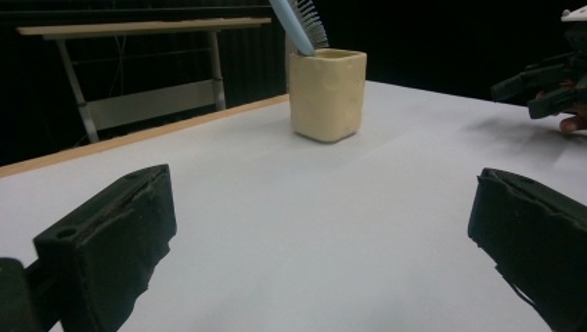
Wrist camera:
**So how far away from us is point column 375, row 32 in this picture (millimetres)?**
935

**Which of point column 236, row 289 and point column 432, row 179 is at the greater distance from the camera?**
point column 432, row 179

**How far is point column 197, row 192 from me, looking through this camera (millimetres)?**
310

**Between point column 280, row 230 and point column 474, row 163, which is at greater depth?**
point column 474, row 163

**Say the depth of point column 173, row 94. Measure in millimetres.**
1747

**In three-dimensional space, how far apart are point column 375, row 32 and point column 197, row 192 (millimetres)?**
846

